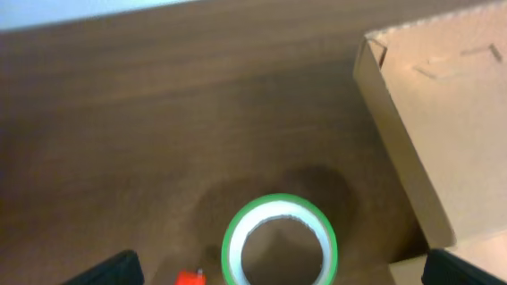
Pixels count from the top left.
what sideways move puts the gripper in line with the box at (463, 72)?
Right by 13.4 centimeters
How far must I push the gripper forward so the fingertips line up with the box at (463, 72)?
Roughly 15.4 centimeters
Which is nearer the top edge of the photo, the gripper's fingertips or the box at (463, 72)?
The box at (463, 72)
